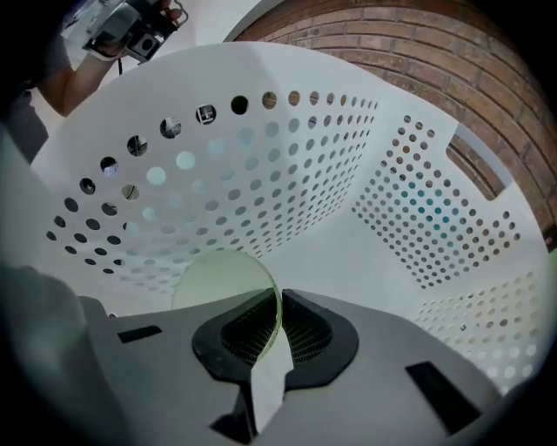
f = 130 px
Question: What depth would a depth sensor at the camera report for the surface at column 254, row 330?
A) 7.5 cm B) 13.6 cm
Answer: A

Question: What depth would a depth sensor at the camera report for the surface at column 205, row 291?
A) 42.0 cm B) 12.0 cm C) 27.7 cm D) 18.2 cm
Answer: B

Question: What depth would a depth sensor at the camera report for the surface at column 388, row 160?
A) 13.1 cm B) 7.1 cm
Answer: A

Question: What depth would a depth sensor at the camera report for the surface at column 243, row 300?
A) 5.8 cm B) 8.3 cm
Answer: B

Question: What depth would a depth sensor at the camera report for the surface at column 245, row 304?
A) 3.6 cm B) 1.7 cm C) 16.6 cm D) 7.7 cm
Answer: D

